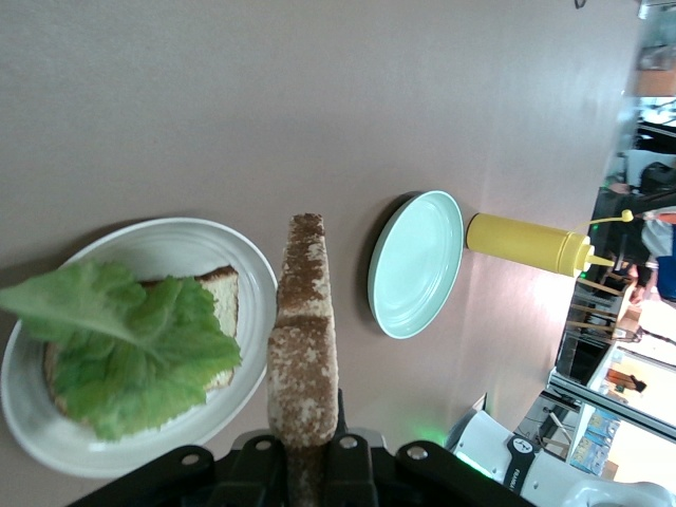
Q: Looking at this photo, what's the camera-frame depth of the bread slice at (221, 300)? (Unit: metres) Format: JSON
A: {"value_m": 0.335}
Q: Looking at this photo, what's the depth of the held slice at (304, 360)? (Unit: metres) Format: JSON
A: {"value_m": 0.115}
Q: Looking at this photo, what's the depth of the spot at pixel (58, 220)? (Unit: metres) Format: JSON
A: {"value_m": 0.250}
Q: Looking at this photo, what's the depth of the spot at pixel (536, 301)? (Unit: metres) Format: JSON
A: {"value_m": 1.058}
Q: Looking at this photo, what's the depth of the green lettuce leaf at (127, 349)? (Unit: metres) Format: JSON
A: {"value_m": 0.250}
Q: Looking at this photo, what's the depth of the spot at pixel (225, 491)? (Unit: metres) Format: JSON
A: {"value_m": 0.090}
